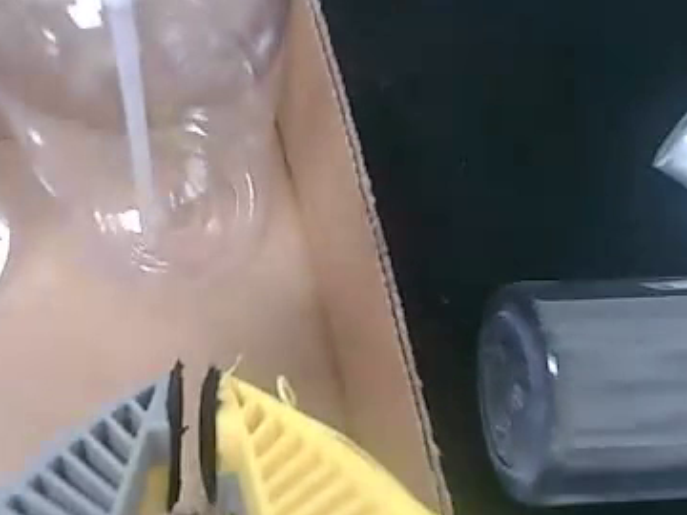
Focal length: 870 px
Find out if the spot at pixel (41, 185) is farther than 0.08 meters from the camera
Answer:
Yes.
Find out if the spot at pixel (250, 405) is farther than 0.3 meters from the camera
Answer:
No.
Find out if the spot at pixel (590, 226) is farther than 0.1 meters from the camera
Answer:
Yes.
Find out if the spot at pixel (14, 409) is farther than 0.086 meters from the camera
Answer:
Yes.
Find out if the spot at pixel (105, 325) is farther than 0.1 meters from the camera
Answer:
Yes.
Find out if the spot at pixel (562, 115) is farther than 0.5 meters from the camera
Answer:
No.
